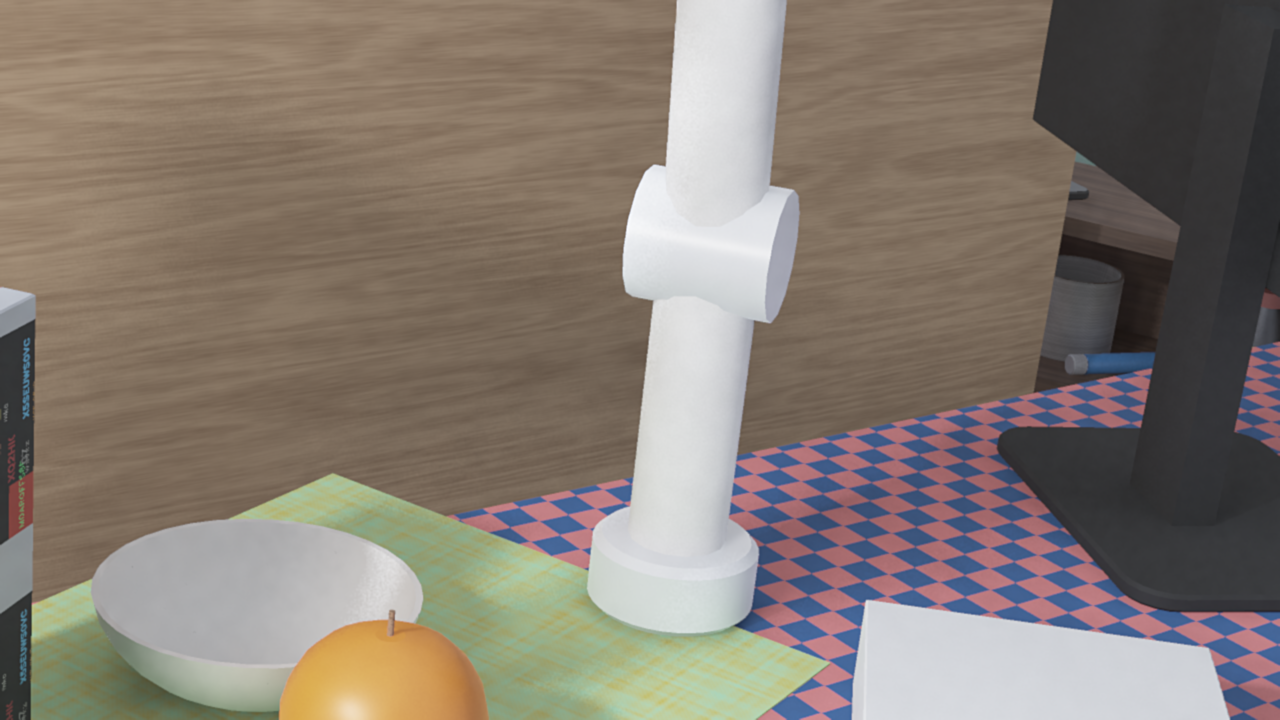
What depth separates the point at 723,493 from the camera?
40.92 inches

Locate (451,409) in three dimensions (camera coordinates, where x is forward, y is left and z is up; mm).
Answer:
(1554, 130, -34)

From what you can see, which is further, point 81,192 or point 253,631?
point 81,192

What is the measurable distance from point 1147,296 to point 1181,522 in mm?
995

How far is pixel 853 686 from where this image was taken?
1010mm

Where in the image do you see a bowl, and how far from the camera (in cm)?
(242, 603), 100.5 cm

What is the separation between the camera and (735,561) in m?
1.041

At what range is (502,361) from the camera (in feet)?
5.142

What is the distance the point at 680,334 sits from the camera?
100.5 centimetres

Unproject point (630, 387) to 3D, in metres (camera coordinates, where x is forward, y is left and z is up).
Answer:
(1.651, 0.007, -0.020)

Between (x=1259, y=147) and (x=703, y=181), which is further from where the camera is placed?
(x=1259, y=147)

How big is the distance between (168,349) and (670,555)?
0.482 metres

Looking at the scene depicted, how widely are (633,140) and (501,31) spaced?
0.479 feet

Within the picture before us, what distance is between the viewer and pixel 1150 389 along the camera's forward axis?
122.8 cm

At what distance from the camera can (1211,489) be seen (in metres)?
1.198

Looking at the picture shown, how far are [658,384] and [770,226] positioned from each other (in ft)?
0.309

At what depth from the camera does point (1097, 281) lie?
83.74 inches

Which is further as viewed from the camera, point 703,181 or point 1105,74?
point 1105,74
